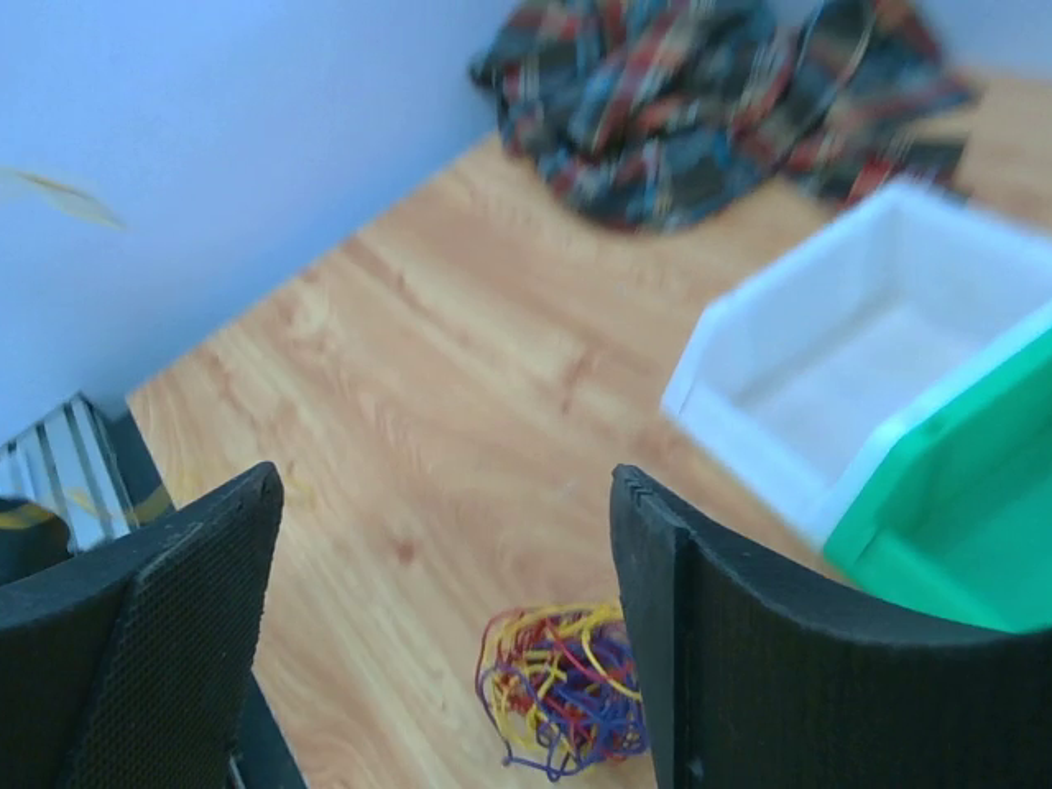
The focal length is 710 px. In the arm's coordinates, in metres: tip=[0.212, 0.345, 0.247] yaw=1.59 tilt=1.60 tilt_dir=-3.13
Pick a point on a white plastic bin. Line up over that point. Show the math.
White plastic bin: at (852, 337)
Going straight down, the gripper lands at: (617, 752)
Gap right in the picture ≈ 0.171 m
Gap up in the picture ≈ 0.231 m
Picture right, in the arm's axes = (cos(yaw), sin(yaw)) = (cos(1.59), sin(1.59)) = (-0.019, 1.000)
Picture up, in the arm's axes = (-sin(yaw), cos(yaw)) = (-1.000, -0.019)
Move = gap right × picture right + gap up × picture up = 0.171 × (-0.019, 1.000) + 0.231 × (-1.000, -0.019) = (-0.234, 0.167) m
Target = tip + move = (0.212, 0.345) + (-0.234, 0.167) = (-0.022, 0.512) m
Length of the move = √((-0.234)² + 0.167²) = 0.287 m
Lined up before the move (within 0.02 m)? 0.287 ≥ 0.02, so no
